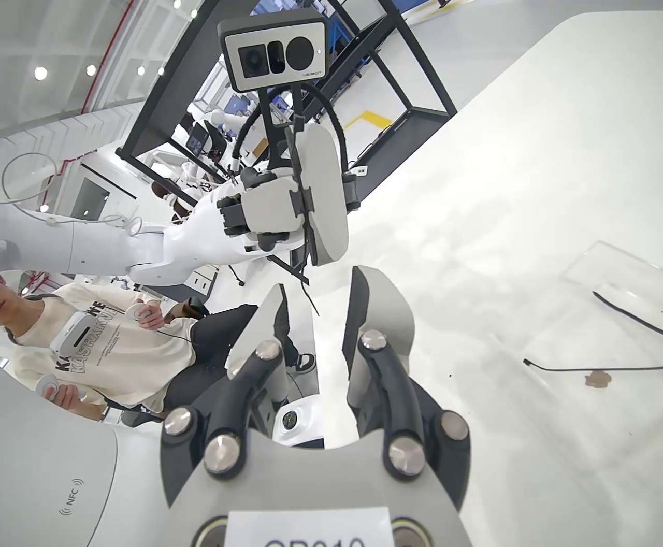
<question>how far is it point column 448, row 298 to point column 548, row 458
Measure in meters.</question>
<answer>0.141 m</answer>
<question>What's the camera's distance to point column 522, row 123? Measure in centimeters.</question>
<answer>28.7 cm</answer>
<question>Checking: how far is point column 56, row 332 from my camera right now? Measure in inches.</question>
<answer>27.0 in</answer>
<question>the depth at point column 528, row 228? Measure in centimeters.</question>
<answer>22.5 cm</answer>
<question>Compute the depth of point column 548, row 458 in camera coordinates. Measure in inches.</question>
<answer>5.6 in</answer>
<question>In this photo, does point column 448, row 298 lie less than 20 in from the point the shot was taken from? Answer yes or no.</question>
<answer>yes</answer>
